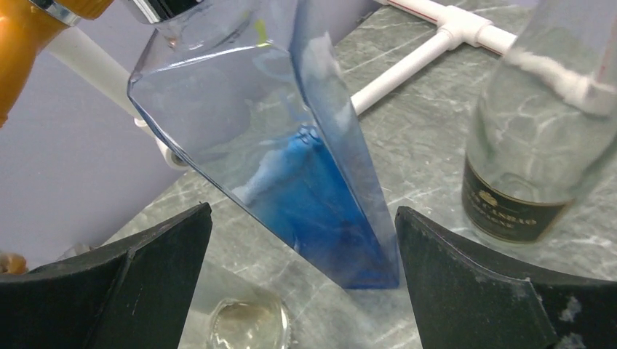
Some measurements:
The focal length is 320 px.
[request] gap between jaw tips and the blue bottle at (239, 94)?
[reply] 6.8cm
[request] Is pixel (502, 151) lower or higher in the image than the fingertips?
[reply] higher
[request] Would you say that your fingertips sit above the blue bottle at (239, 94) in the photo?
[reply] no
